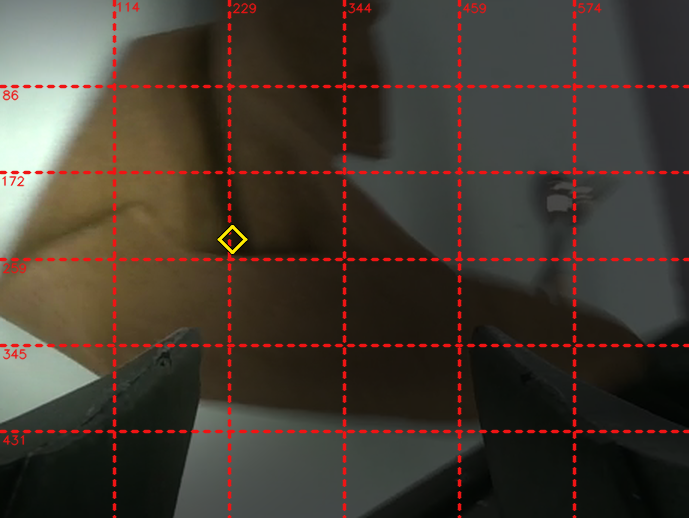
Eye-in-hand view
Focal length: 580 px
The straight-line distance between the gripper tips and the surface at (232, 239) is 7.7 inches.
